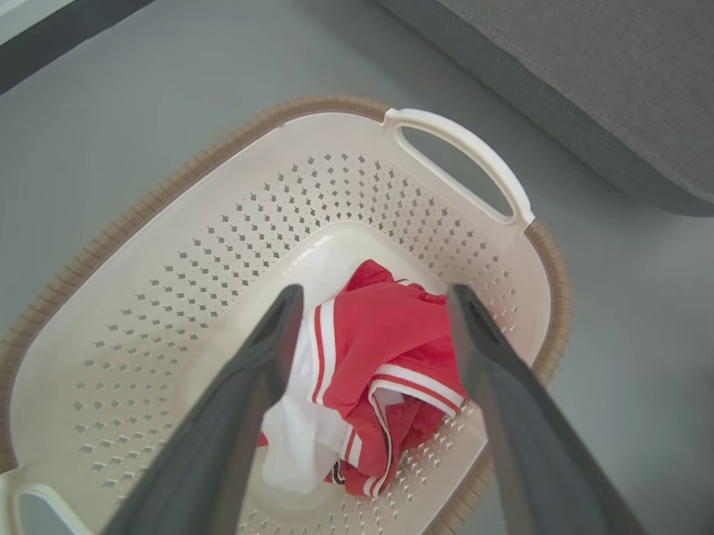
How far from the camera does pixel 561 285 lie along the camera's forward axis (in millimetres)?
202

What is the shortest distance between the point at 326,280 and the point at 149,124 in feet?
0.848

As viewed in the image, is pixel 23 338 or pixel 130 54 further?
pixel 130 54

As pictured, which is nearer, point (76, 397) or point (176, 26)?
point (76, 397)

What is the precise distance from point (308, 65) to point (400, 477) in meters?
0.440

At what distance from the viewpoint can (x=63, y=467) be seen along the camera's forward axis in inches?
7.52

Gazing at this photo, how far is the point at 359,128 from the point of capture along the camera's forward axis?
0.848ft

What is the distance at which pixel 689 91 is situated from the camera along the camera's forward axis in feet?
0.735

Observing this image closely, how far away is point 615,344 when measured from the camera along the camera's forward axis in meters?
0.357

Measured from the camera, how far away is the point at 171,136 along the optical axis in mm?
398

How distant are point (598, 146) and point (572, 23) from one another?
0.105m

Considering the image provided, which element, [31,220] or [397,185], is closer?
[397,185]

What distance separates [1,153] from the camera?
37.7 centimetres

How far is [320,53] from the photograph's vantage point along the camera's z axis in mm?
441

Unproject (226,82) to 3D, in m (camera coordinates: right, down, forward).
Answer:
(-0.148, -0.211, 0.422)

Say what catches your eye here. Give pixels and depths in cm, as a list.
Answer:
- cream perforated basket (314, 194): 32.0 cm

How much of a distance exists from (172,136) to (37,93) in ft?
0.523

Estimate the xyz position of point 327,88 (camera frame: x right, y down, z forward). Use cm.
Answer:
(-3.3, -20.9, 42.7)
